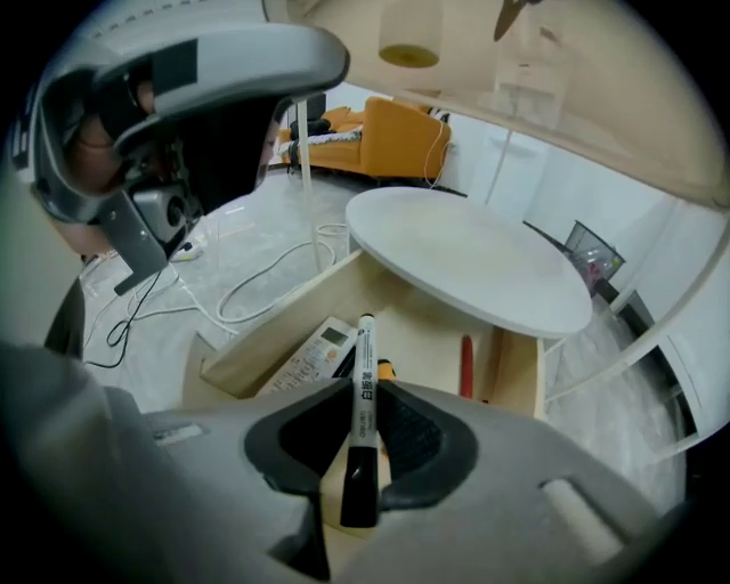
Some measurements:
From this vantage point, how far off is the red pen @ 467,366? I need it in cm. 18.5 cm
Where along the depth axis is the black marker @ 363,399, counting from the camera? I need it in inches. 4.0 in
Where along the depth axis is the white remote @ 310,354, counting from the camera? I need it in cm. 17.4 cm
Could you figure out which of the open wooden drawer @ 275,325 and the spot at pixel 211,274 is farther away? The spot at pixel 211,274
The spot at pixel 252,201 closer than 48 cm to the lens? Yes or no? No
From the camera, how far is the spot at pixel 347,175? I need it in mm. 1575 mm
